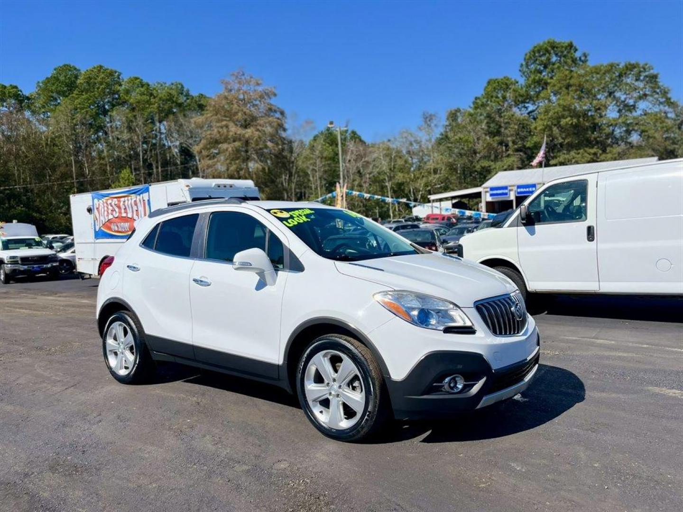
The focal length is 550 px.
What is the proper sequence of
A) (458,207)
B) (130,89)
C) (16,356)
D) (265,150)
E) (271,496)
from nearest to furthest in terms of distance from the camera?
(271,496) → (16,356) → (265,150) → (458,207) → (130,89)

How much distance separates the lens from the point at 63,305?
1295 centimetres

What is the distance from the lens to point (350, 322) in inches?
147

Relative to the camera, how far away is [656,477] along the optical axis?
3281 millimetres

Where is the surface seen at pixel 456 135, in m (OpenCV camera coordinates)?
(13.75, -14.38, 65.69)

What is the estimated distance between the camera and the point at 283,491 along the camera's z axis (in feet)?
10.9

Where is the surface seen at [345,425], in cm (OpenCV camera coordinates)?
(3, 119, 388)

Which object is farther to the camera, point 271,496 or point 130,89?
point 130,89

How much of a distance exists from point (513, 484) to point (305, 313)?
1.74m

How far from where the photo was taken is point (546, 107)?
5712 centimetres

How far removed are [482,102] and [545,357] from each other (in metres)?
69.3

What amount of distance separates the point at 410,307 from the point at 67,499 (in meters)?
2.42

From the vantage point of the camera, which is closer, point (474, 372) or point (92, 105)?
point (474, 372)

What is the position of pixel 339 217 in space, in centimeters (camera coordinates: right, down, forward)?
(-2, -35, 504)

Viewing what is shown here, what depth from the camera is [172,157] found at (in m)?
71.4

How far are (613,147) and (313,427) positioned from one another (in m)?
58.9

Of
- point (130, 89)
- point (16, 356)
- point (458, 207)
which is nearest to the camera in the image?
point (16, 356)

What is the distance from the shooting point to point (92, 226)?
16.8 m

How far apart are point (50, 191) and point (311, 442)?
52.7m

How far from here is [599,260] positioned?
762cm

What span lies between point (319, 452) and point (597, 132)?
5958cm

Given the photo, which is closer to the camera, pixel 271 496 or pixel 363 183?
pixel 271 496

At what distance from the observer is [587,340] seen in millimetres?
6887
